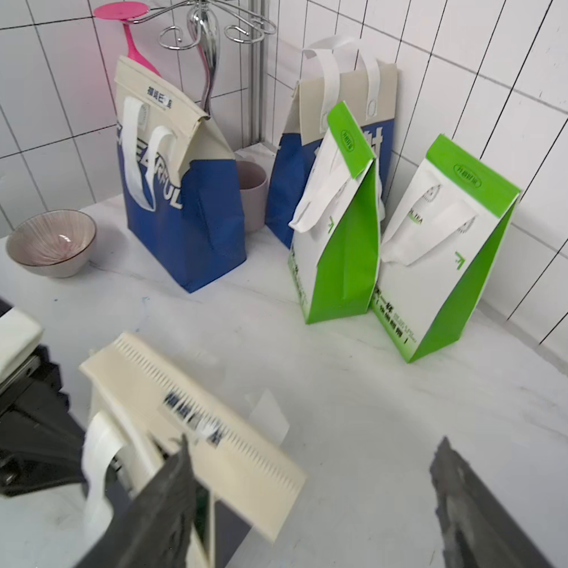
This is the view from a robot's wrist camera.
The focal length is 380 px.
[request] What's the approach distance from the fingertips to the takeout bag at (336, 217)?
1) 22.9 cm 2) 34.8 cm
[reply] 2
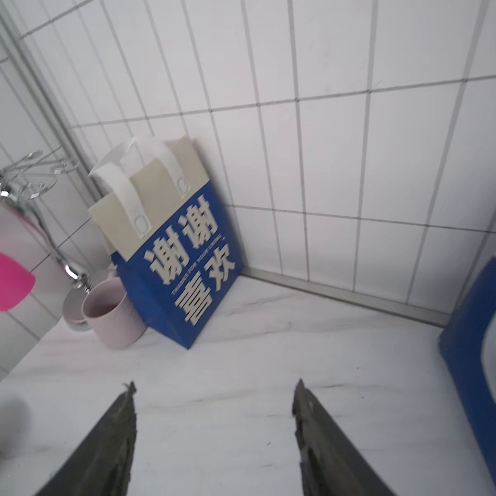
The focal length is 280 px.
[request] What's the approach distance from the fingertips to the pink mug at (115, 321)?
1) 31.4 cm 2) 47.0 cm
[reply] 1
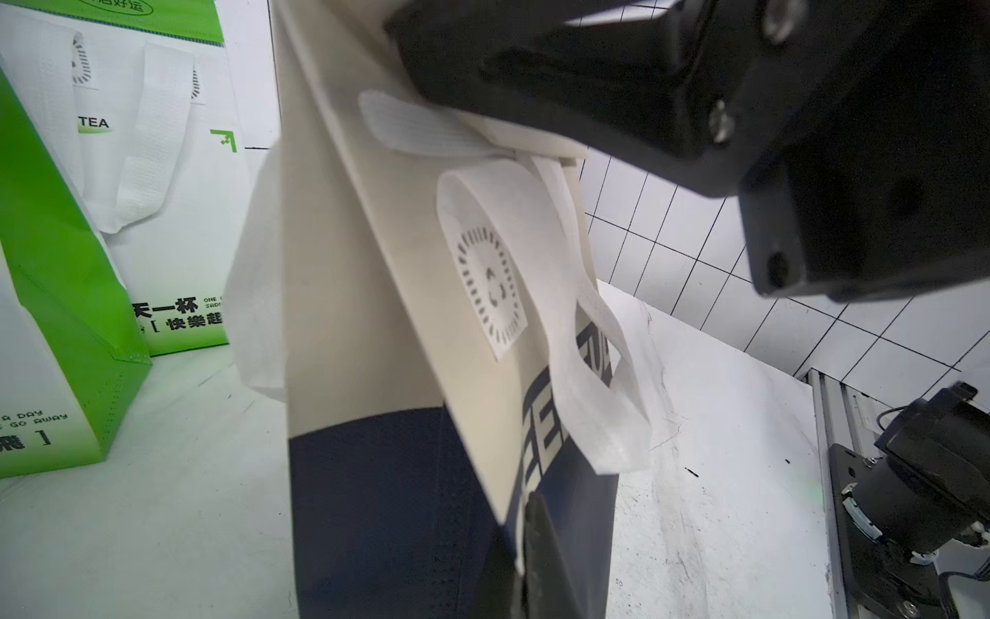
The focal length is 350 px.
[request] What's the approach distance from the fingertips to the bag at (125, 95)?
1) 45.8 cm 2) 21.1 cm 3) 4.5 cm 4) 9.8 cm
[reply] 2
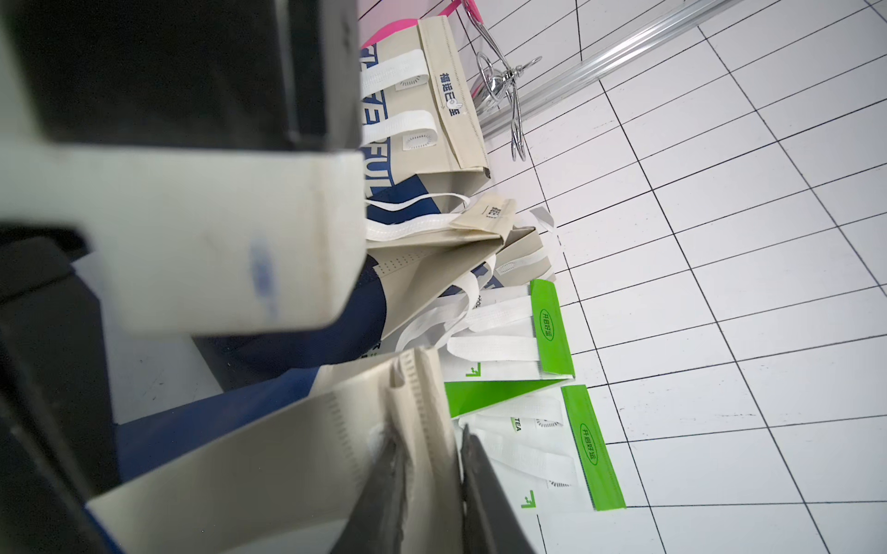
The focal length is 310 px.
[request] What's the approach distance from the fingertips to the bag at (423, 137)?
1) 25.6 cm 2) 38.9 cm
[reply] 1
